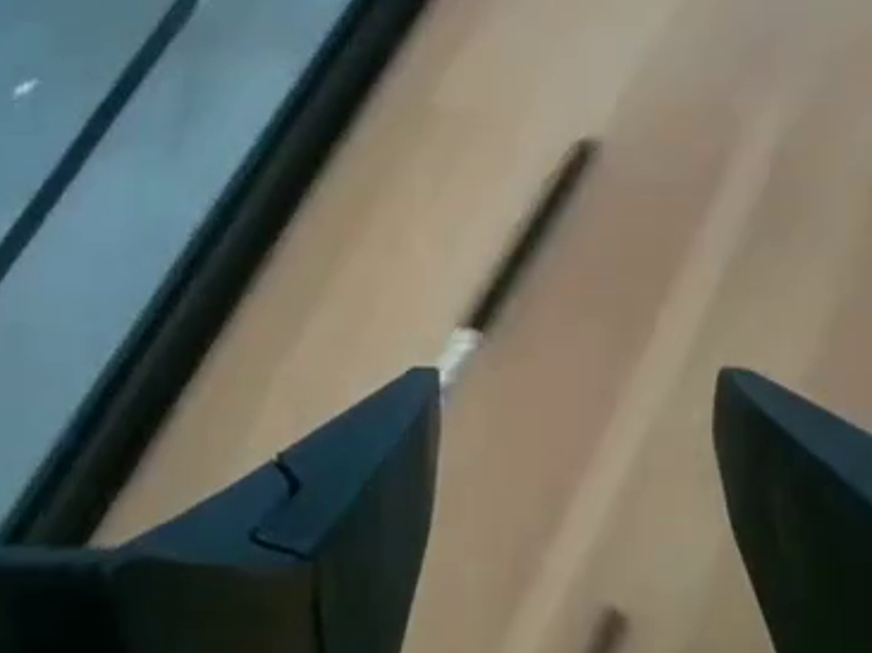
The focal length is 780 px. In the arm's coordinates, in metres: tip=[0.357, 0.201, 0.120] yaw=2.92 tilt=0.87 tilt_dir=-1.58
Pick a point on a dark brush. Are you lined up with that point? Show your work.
Dark brush: at (533, 235)
Spot straight below the gripper: (656, 547)
Offset right in the picture ~ -0.032 m
Offset up in the picture ~ 0.105 m
Picture right, in the arm's axes = (cos(yaw), sin(yaw)) = (cos(2.92), sin(2.92)) = (-0.976, 0.220)
Picture up, in the arm's axes = (-sin(yaw), cos(yaw)) = (-0.220, -0.976)
Move = offset right * picture right + offset up * picture up = -0.032 * (-0.976, 0.220) + 0.105 * (-0.220, -0.976) = (0.008, -0.110) m
Goal = tip + move = (0.357, 0.201) + (0.008, -0.110) = (0.365, 0.091) m
Length of the move = sqrt(0.008**2 + (-0.110)**2) = 0.110 m
Lined up (within 0.02 m)? 0.110 >= 0.02, so no
